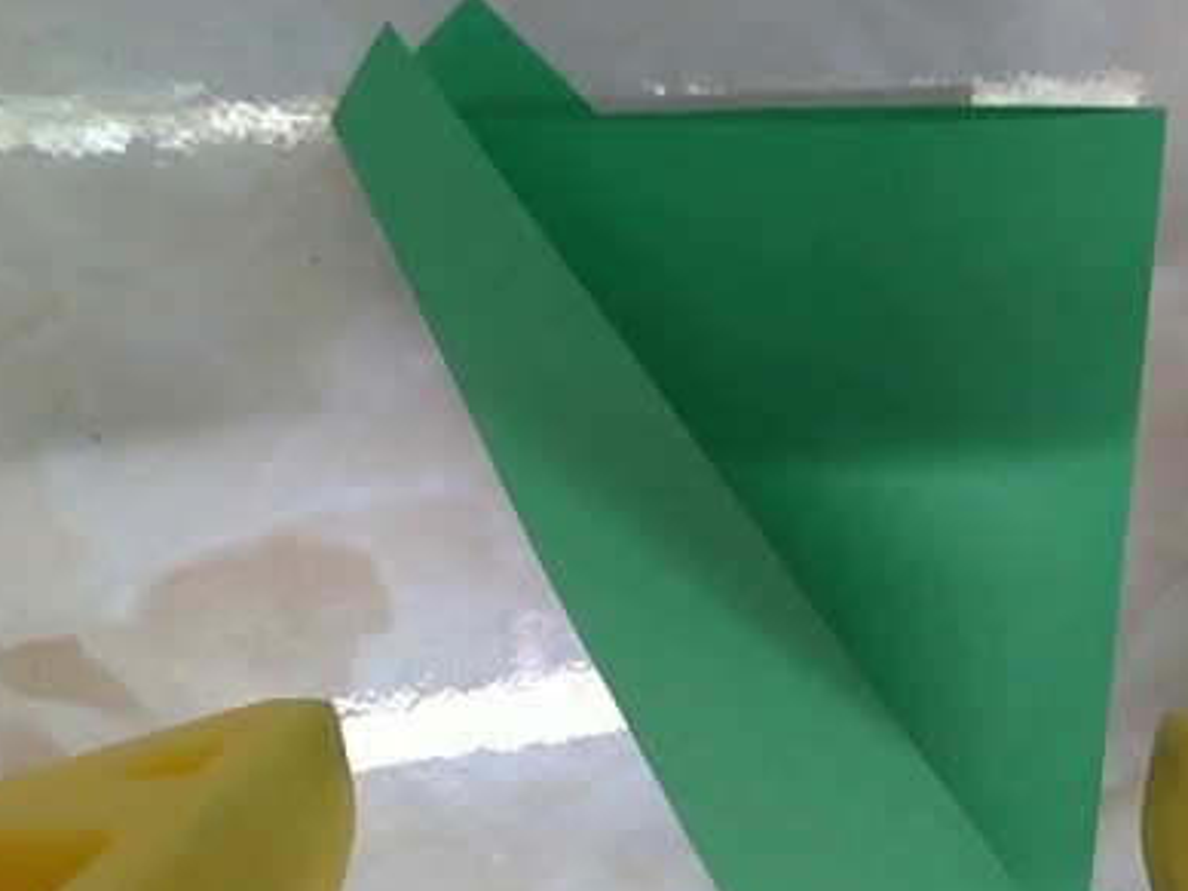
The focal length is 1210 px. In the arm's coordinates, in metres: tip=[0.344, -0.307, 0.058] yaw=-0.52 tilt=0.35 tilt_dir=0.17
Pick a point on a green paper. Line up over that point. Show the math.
Green paper: pixel (794, 368)
Where the gripper would land: (646, 543)
Offset right in the picture ≈ 0.011 m
Offset up in the picture ≈ 0.025 m
Picture right, in the arm's axes = (cos(yaw), sin(yaw)) = (cos(-0.52), sin(-0.52)) = (0.868, -0.497)
Picture up, in the arm's axes = (-sin(yaw), cos(yaw)) = (0.497, 0.868)
Move = offset right × picture right + offset up × picture up = 0.011 × (0.868, -0.497) + 0.025 × (0.497, 0.868) = (0.022, 0.016) m
New position = tip + move = (0.344, -0.307) + (0.022, 0.016) = (0.366, -0.291) m
Distance to move = √(0.022² + 0.016²) = 0.027 m
Lined up before the move (within 0.02 m)? 0.027 ≥ 0.02, so no
